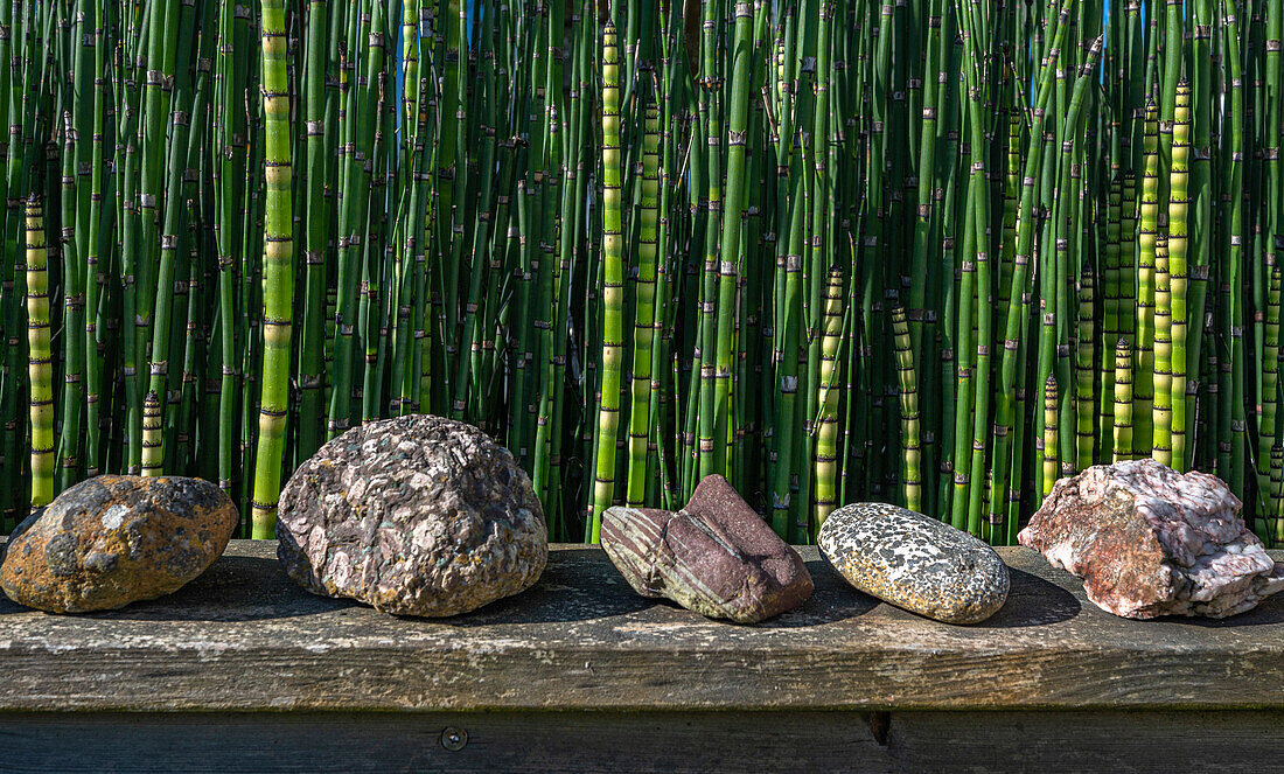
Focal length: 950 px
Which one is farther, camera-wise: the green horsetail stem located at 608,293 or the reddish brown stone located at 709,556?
The green horsetail stem
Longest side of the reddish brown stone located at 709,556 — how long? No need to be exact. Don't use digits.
Nine centimetres
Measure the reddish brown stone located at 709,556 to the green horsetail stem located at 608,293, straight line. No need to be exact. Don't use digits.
Fifteen centimetres
